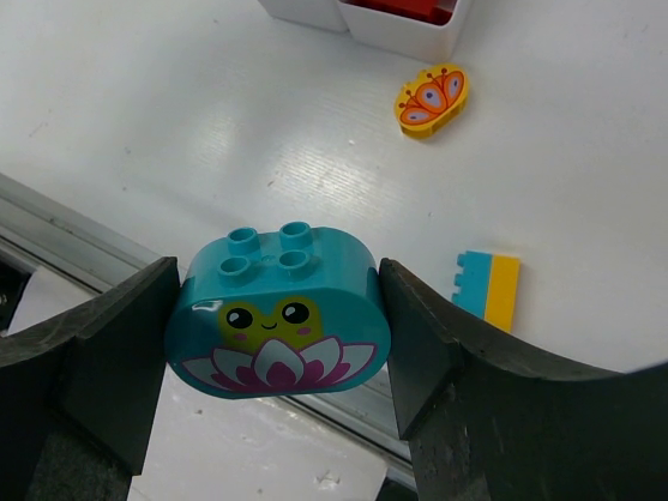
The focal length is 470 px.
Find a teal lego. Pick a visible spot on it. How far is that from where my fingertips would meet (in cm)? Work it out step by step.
Where the fingertips would meet: pixel (277, 270), depth ≈ 14.9 cm
Teal lego: pixel (278, 314), depth ≈ 12.1 cm
Ahead = object depth − fingertip depth = 12.1 − 14.9 = -2.8 cm
Right of the fingertips ≈ 0.1 cm
Down from the fingertips ≈ 0.8 cm
Total distance = √(ahead² + right² + down²) = √((-2.8)² + 0.1² + 0.8²) = 2.9 cm
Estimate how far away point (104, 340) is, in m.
0.092
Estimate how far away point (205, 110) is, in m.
0.468
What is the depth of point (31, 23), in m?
0.547
